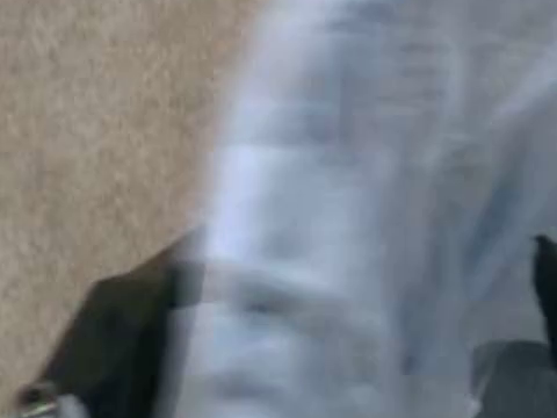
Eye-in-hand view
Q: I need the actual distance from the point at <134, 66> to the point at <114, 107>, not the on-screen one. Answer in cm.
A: ~2.5 centimetres
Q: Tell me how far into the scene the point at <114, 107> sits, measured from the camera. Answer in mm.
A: Around 387 millimetres.
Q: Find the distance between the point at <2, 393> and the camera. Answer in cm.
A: It's roughly 34.0 centimetres from the lens.
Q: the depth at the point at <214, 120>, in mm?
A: Depth: 378 millimetres.
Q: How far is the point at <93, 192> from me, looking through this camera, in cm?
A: That's 37.3 centimetres.
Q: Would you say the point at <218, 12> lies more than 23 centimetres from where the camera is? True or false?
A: True
